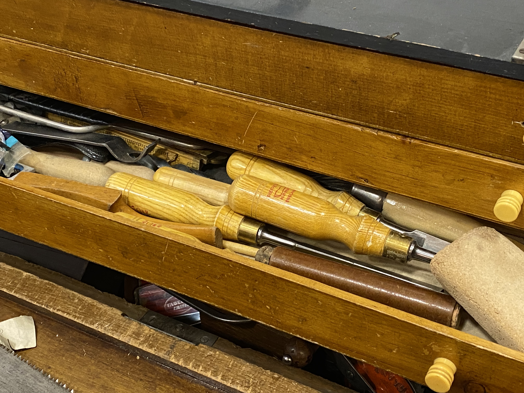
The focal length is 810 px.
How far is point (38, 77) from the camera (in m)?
0.68
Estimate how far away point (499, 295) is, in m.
0.53
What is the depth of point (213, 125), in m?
0.62
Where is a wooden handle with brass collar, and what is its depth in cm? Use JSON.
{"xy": [314, 218], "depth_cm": 59.2}
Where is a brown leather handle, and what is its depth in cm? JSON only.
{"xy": [367, 285], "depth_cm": 57.0}
